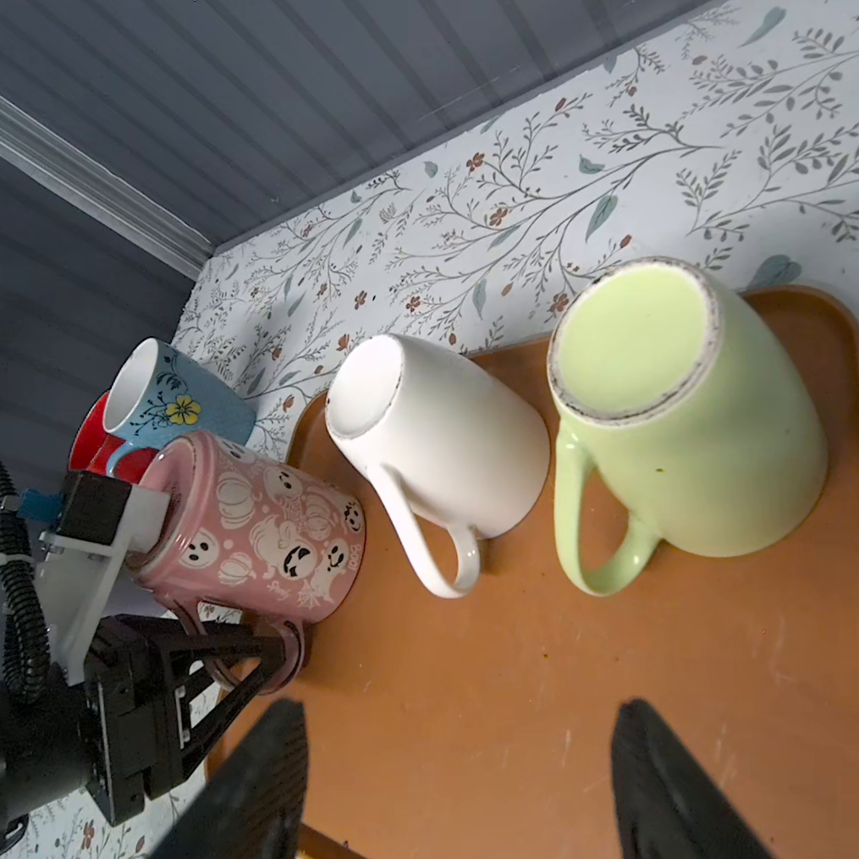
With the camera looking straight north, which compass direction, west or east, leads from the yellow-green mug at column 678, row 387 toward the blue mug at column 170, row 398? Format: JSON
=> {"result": "west"}
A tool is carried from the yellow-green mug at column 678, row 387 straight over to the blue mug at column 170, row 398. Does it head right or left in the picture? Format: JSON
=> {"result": "left"}
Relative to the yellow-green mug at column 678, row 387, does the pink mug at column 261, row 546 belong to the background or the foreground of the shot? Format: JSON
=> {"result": "the background"}
